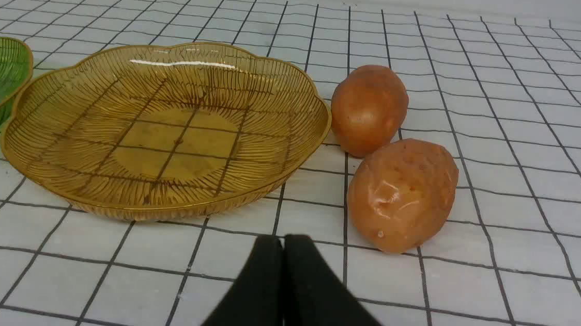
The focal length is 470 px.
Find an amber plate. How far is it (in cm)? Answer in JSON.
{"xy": [157, 131], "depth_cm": 41.6}
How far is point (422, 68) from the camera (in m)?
0.542
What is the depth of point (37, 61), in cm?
52.3
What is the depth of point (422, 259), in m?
0.307
